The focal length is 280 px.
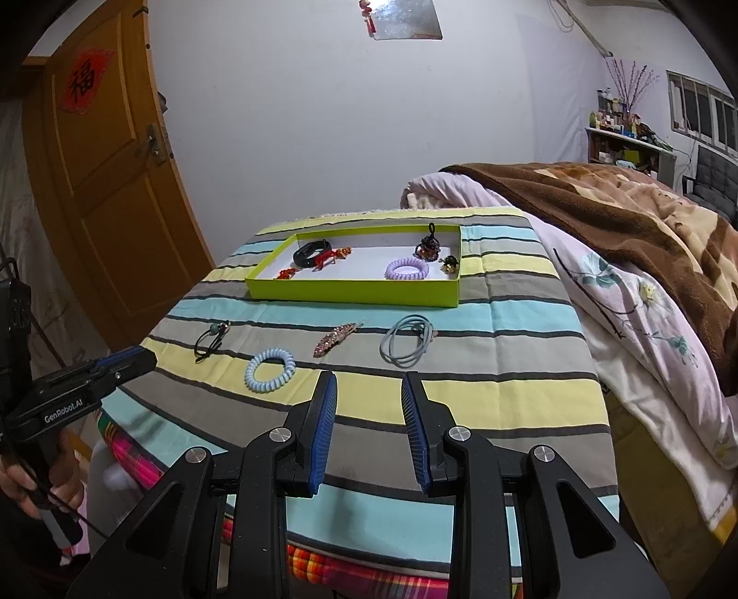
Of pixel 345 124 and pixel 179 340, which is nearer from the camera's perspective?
pixel 179 340

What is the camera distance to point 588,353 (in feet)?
0.654

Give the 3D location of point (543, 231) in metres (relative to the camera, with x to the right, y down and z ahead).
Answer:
(0.339, -0.149, 0.455)

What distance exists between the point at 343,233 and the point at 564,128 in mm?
2084

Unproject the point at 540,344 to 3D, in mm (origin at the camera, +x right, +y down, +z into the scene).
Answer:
(157, 32, 220)

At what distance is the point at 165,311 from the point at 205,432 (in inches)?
51.30

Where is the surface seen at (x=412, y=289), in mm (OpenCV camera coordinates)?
(47, -20, 287)

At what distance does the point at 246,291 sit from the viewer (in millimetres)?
399

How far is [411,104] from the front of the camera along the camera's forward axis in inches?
45.69

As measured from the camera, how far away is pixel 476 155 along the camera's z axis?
138.7 cm

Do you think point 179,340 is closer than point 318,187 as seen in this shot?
Yes

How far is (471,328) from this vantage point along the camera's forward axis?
0.849 feet

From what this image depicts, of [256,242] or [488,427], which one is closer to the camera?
[488,427]

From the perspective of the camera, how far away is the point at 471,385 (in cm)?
20.9

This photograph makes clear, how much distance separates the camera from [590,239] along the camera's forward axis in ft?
1.463

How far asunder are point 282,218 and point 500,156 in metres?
1.337

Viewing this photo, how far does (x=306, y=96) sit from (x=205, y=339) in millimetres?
1275

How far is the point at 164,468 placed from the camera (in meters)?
0.174

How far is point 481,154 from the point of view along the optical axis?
54.68 inches

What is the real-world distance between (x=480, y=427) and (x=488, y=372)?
0.052 m

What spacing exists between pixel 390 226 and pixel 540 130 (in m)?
1.800

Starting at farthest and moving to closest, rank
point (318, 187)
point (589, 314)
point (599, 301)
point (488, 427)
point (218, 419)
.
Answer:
1. point (318, 187)
2. point (589, 314)
3. point (599, 301)
4. point (218, 419)
5. point (488, 427)

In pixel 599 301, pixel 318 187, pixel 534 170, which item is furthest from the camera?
pixel 318 187
